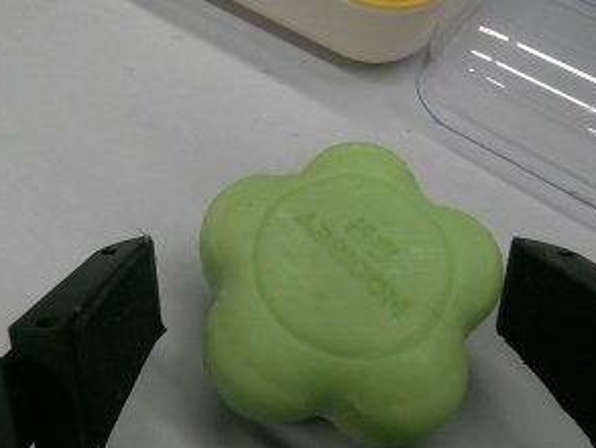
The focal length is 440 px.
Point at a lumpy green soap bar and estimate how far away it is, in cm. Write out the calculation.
Pixel: (352, 269)
Edges: (202, 258), (483, 317)
Apparent size = √((483 − 202)² + (317 − 258)²) = 287 px
True size ≈ 5.7 cm
Depth = focal length × true size ÷ apparent size = 440 × 5.7 ÷ 287 = 8.7 cm
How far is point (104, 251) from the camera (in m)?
0.083
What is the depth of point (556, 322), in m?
0.079
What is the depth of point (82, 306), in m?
0.065
